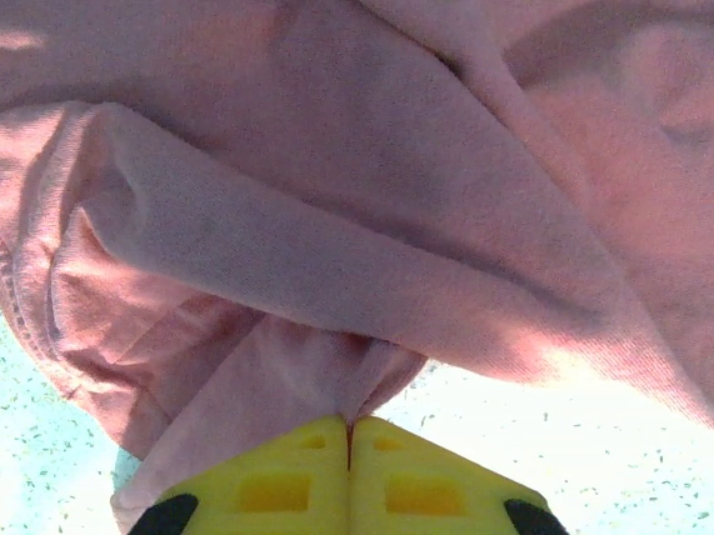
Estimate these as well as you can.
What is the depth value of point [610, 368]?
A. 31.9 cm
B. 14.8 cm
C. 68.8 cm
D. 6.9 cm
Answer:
B. 14.8 cm
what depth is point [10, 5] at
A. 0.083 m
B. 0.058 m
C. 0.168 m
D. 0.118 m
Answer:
C. 0.168 m
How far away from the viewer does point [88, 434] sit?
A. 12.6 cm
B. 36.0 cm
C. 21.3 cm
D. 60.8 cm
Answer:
C. 21.3 cm
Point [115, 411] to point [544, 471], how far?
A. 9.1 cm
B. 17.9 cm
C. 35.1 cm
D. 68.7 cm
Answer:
B. 17.9 cm
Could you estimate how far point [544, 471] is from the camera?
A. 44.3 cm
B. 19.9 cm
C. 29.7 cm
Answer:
B. 19.9 cm
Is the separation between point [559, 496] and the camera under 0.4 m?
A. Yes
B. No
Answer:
A. Yes
